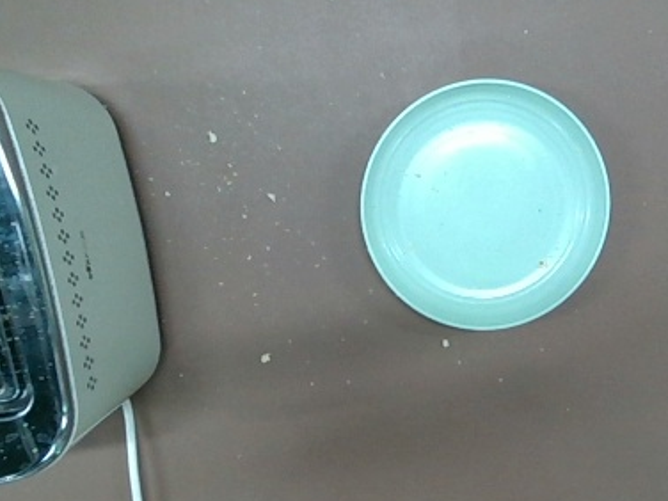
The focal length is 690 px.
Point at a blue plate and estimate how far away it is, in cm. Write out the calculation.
Pixel: (485, 187)
Opposite edges: (361, 205), (610, 205)
Apparent size = 610 − 361 = 249 px
Actual size ≈ 20.0 cm
Distance from the camera = focal length × actual size / apparent size = 690 × 20.0 / 249 = 55.4 cm
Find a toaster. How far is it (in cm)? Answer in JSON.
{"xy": [0, 219], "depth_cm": 37.3}
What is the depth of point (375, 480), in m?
0.601
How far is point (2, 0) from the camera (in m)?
0.524
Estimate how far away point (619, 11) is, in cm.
55.1
